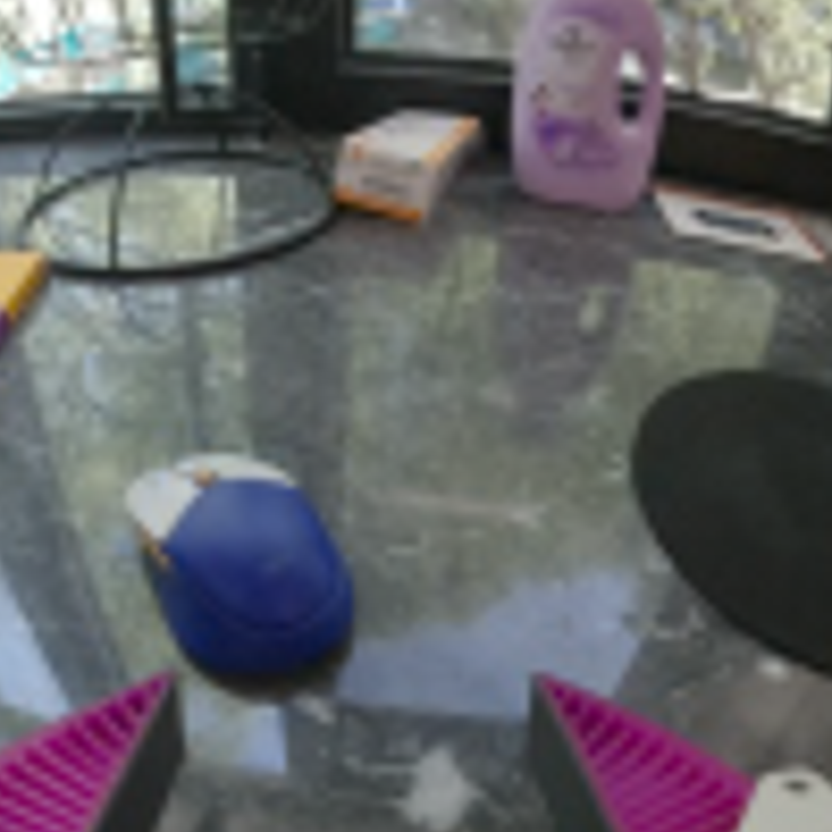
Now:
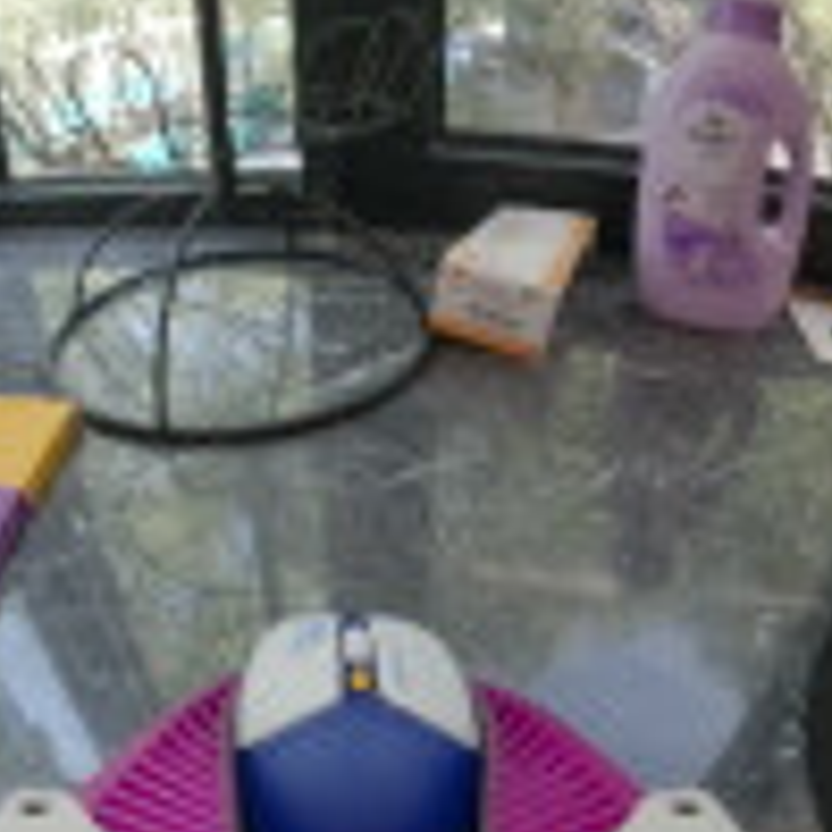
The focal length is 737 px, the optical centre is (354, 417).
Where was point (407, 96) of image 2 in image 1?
[315, 13]
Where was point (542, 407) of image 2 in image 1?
[425, 256]
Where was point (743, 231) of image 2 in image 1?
[602, 123]
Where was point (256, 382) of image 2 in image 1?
[190, 239]
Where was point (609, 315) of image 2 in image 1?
[489, 195]
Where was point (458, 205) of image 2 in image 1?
[367, 113]
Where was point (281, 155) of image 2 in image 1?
[215, 79]
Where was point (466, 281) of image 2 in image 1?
[362, 159]
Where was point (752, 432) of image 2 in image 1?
[601, 274]
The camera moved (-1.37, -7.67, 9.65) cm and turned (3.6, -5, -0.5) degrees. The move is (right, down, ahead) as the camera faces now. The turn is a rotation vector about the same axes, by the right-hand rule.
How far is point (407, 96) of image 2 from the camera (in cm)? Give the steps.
Match in image 1: (315, 13)
Lens distortion: too large to triangulate
Depth by eye ≈ 55.3 cm
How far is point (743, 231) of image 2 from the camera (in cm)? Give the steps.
Match in image 1: (602, 123)
Lens distortion: too large to triangulate
Depth by eye ≈ 44.0 cm
